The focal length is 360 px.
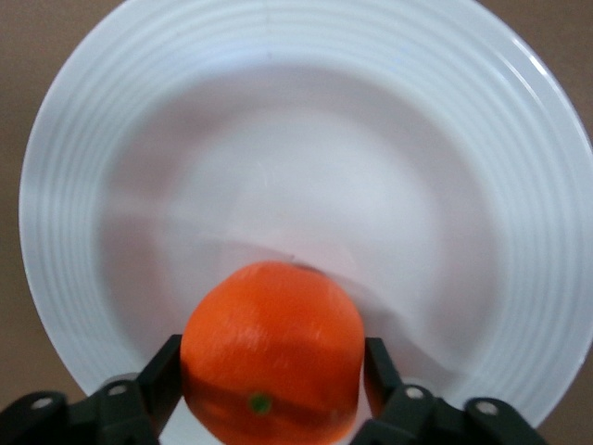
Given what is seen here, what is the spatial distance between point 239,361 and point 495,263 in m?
0.101

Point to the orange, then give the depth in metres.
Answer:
(271,352), 0.120 metres

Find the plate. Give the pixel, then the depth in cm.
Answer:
(306, 139), 14.3 cm

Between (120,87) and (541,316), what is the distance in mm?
183

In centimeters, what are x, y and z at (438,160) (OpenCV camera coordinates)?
(5.3, -2.5, 13.6)

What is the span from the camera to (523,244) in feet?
0.428

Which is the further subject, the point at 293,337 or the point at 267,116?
the point at 267,116

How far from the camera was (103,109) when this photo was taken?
0.144 m

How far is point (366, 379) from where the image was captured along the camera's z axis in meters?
0.148

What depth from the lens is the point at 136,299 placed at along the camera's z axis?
175 millimetres

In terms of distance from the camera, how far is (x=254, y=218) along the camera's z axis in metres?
0.154

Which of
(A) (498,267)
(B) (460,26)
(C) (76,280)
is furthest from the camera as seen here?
(C) (76,280)

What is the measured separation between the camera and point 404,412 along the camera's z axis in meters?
0.102

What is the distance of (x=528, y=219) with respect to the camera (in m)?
0.128

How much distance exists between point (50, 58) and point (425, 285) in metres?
0.185

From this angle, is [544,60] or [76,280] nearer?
[544,60]

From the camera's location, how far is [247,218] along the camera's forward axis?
15.5 cm

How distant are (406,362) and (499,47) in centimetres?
12.5

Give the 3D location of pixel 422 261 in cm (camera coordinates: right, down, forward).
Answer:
(5.0, 1.4, 14.6)
